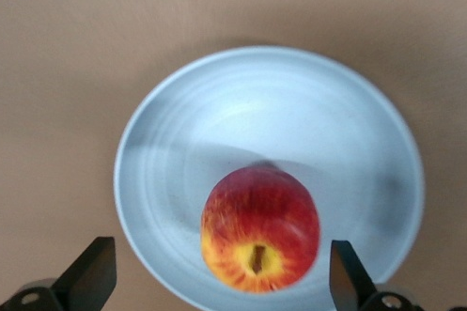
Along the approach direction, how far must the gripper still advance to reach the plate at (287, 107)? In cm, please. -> Around 7.4 centimeters forward.
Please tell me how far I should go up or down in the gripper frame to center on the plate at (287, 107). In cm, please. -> Move the gripper 6.6 centimeters up.
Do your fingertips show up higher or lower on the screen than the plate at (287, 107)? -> In the shot, the fingertips appear lower than the plate at (287, 107).
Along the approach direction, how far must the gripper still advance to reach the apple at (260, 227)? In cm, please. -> Around 3.2 centimeters forward.
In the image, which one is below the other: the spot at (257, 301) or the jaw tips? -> The spot at (257, 301) appears below the jaw tips in the image.
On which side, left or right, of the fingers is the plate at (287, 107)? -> Right.
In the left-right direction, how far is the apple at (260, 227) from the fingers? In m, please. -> Something like 0.018 meters to the right.
